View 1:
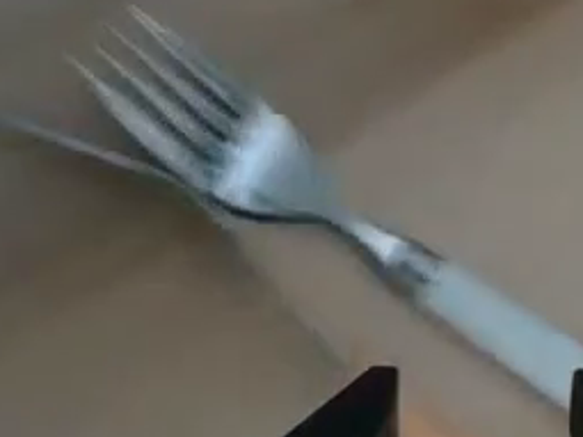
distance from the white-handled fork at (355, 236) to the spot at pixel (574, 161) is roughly 64 mm
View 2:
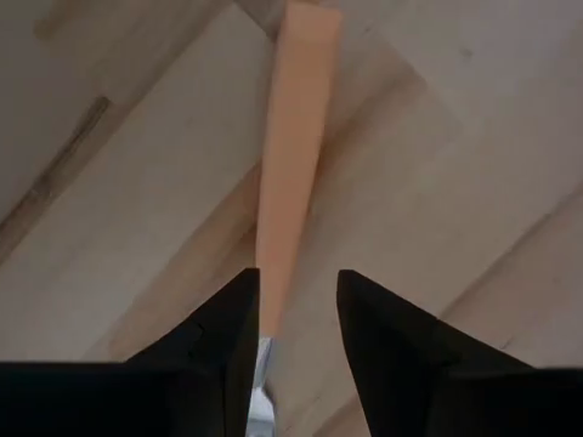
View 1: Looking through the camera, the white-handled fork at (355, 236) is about 170 mm away.
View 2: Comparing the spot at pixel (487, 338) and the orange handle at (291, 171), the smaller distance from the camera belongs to the orange handle at (291, 171).
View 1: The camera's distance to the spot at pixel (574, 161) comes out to 185 mm.
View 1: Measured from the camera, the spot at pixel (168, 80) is 164 mm away.
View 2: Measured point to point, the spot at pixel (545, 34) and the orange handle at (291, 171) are 98 mm apart.
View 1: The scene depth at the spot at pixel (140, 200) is 162 mm.
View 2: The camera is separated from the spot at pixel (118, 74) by 124 mm.
